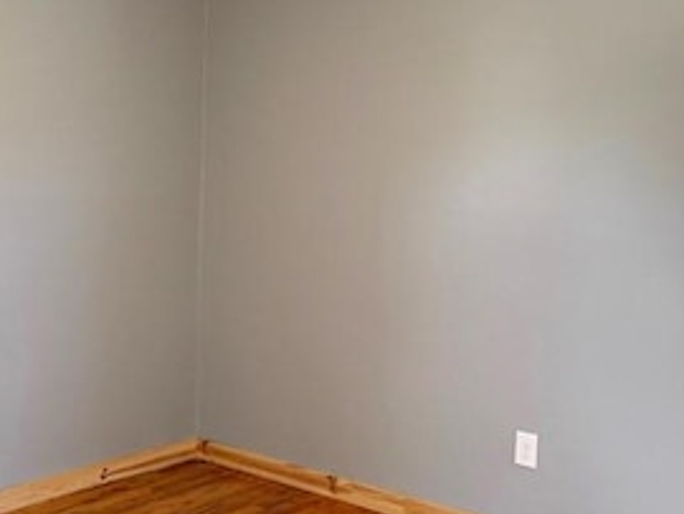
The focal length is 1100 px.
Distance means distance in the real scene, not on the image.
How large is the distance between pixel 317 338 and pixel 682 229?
143cm

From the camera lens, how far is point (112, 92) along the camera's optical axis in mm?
4224

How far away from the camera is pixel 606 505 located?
3.80m

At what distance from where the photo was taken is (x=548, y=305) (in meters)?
3.86

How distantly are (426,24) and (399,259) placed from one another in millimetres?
860

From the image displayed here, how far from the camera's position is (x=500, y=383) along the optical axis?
3.97 metres

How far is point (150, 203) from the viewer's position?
4452 mm

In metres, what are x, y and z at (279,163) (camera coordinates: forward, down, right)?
(4.44, -0.38, -0.25)

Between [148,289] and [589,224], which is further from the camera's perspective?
[148,289]

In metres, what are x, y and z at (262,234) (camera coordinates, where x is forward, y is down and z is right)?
(4.52, -0.09, -0.33)

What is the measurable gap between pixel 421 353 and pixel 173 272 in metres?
1.13

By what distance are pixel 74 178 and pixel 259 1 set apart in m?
1.06

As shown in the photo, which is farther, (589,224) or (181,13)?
(181,13)

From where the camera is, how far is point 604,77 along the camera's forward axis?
146 inches

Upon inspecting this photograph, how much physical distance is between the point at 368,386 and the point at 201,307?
872mm

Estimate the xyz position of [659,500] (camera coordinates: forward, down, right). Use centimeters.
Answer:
(371, 77, 98)

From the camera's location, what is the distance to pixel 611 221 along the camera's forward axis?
12.2 feet

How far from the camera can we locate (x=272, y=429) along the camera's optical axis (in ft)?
14.9

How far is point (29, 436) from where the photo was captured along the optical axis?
158 inches

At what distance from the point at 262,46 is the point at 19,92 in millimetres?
1070
